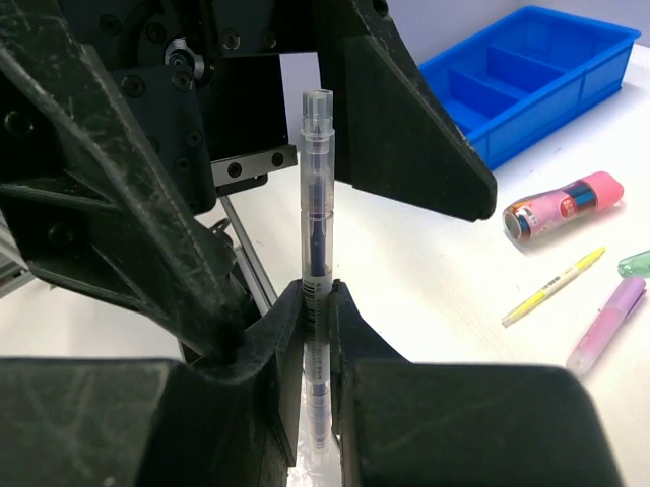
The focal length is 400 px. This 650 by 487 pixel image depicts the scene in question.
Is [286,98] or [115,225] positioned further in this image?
[286,98]

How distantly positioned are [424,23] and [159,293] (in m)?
0.792

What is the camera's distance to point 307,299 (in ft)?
0.409

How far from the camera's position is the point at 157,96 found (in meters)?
0.126

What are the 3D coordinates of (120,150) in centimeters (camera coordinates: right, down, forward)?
(-4.2, -1.8, 7.7)

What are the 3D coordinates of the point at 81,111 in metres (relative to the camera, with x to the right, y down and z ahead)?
(-0.049, -0.025, 0.077)

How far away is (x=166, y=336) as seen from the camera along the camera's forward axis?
0.529m

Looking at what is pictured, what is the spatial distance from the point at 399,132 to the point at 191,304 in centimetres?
8.9

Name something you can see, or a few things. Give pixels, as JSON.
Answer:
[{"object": "clear pen", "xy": [317, 233]}]

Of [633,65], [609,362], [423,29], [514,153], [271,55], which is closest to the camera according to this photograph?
[271,55]

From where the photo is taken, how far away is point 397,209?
55.8 cm

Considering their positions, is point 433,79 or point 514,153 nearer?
point 514,153

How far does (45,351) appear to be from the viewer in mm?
576

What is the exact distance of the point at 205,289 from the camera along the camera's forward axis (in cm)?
7.5

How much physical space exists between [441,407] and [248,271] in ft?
1.800

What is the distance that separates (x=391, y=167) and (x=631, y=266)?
1.294ft

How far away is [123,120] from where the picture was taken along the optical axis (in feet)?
0.262

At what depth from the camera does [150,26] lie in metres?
0.130
